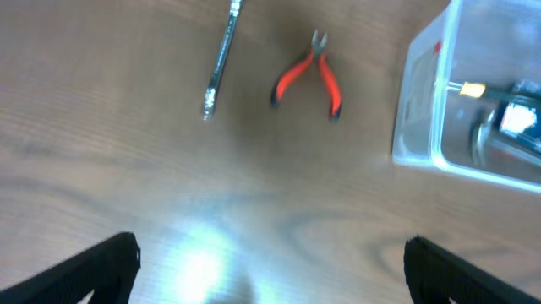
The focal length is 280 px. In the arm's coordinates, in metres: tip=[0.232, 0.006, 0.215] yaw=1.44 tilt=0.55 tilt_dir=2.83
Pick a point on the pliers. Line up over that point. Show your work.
Pliers: at (316, 54)
Going straight down, the gripper lands at: (249, 198)
Error right in the picture ≈ 0.081 m
Error up in the picture ≈ 0.177 m
Picture right, in the arm's axes = (cos(yaw), sin(yaw)) = (cos(1.44), sin(1.44)) = (0.130, 0.991)
Picture up, in the arm's axes = (-sin(yaw), cos(yaw)) = (-0.991, 0.130)
Move = error right × picture right + error up × picture up = 0.081 × (0.130, 0.991) + 0.177 × (-0.991, 0.130) = (-0.165, 0.103) m
New position = tip + move = (0.232, 0.006) + (-0.165, 0.103) = (0.067, 0.109) m
Distance to move = √((-0.165)² + 0.103²) = 0.195 m
Lined up before the move (within 0.02 m)? 0.195 ≥ 0.02, so no
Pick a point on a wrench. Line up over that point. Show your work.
Wrench: at (209, 105)
Going straight down, the gripper lands at: (249, 198)
Error right in the picture ≈ -0.048 m
Error up in the picture ≈ 0.108 m
Picture right, in the arm's axes = (cos(yaw), sin(yaw)) = (cos(1.44), sin(1.44)) = (0.130, 0.991)
Picture up, in the arm's axes = (-sin(yaw), cos(yaw)) = (-0.991, 0.130)
Move = error right × picture right + error up × picture up = -0.048 × (0.130, 0.991) + 0.108 × (-0.991, 0.130) = (-0.113, -0.034) m
New position = tip + move = (0.232, 0.006) + (-0.113, -0.034) = (0.119, -0.028) m
Distance to move = √((-0.113)² + (-0.034)²) = 0.118 m
Lined up before the move (within 0.02 m)? 0.118 ≥ 0.02, so no
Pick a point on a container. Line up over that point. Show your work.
Container: at (478, 46)
Going straight down, the gripper lands at: (249, 198)
Error right in the picture ≈ 0.296 m
Error up in the picture ≈ 0.198 m
Picture right, in the arm's axes = (cos(yaw), sin(yaw)) = (cos(1.44), sin(1.44)) = (0.130, 0.991)
Picture up, in the arm's axes = (-sin(yaw), cos(yaw)) = (-0.991, 0.130)
Move = error right × picture right + error up × picture up = 0.296 × (0.130, 0.991) + 0.198 × (-0.991, 0.130) = (-0.158, 0.319) m
New position = tip + move = (0.232, 0.006) + (-0.158, 0.319) = (0.074, 0.325) m
Distance to move = √((-0.158)² + 0.319²) = 0.356 m
Lined up before the move (within 0.02 m)? 0.356 ≥ 0.02, so no
